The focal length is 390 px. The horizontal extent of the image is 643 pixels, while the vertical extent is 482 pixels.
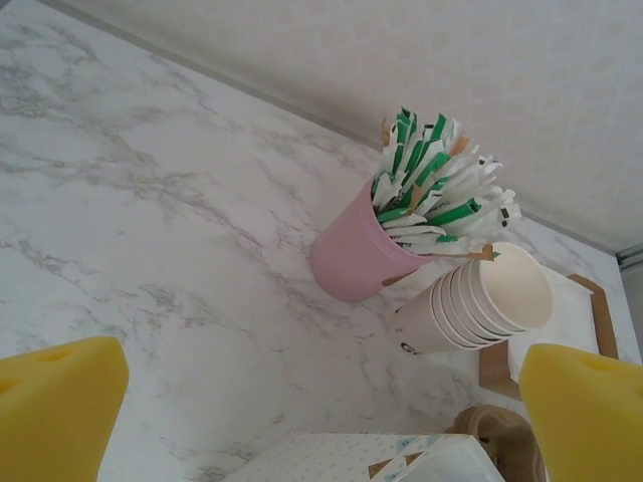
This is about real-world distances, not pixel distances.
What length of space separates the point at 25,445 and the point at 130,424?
35.2cm

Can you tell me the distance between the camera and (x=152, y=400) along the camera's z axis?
1.237 feet

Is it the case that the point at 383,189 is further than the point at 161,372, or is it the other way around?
the point at 161,372

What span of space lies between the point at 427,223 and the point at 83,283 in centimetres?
35.1

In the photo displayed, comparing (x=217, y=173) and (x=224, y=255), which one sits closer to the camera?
(x=224, y=255)

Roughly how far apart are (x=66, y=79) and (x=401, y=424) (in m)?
0.590

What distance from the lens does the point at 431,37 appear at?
19.56 inches

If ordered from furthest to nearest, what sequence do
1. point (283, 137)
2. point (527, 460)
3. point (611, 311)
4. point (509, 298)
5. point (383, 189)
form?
point (611, 311)
point (283, 137)
point (527, 460)
point (509, 298)
point (383, 189)

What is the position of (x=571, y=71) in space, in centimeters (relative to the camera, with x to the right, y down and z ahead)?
(32.7, -21.9, 50.4)

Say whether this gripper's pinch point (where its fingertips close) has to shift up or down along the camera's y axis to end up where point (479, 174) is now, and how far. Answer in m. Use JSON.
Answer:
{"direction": "up", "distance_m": 0.094}

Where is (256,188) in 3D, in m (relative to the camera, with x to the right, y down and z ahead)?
(-0.084, -0.070, 0.526)

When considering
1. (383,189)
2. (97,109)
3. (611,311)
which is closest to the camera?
(383,189)

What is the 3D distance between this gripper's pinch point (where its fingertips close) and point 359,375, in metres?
0.401

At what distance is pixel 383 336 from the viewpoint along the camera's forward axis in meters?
0.506

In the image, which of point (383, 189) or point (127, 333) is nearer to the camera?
point (383, 189)

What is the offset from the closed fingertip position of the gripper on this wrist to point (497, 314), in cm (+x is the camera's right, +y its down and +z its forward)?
(15.7, 3.6, 25.0)

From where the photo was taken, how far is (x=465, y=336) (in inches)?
15.56

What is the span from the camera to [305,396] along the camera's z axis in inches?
17.19

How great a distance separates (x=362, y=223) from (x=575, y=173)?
18.94 inches

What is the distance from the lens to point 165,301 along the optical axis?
420 millimetres

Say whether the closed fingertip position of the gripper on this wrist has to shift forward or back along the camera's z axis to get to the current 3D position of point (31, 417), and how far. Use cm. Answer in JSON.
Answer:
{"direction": "back", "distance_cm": 2.9}

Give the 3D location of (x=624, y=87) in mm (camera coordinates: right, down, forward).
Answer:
(402, -201, 511)

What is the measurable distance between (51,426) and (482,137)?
0.665 meters

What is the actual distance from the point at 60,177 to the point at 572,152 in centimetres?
72.0

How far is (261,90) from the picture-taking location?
60.4 cm

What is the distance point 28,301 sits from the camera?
1.217 feet

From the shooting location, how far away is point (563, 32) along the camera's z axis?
46.4 cm
